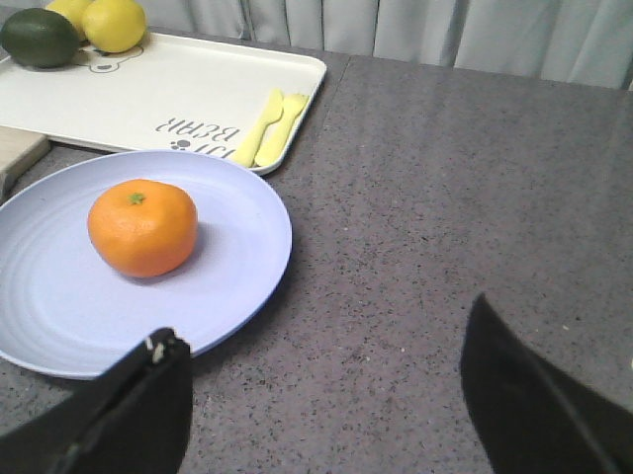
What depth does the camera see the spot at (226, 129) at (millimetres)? around 520 mm
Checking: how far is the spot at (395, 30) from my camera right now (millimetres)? around 660 mm
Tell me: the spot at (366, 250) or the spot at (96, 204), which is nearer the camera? the spot at (96, 204)
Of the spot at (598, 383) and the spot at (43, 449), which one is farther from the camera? the spot at (598, 383)
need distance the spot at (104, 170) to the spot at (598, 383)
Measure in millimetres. around 410 mm
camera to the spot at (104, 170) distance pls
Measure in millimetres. around 424 mm
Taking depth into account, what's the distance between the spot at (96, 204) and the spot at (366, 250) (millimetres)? around 207 mm
